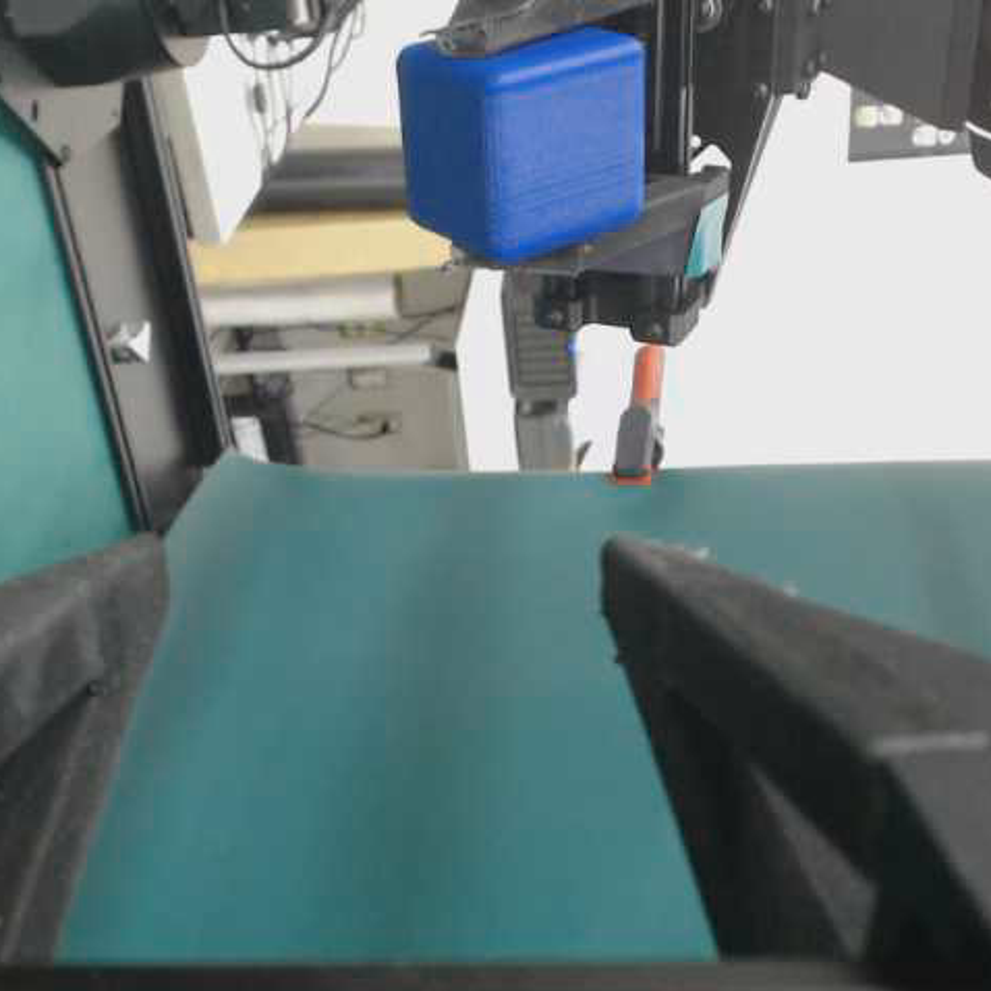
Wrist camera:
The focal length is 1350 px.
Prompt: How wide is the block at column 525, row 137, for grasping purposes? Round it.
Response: Approx. 5 cm

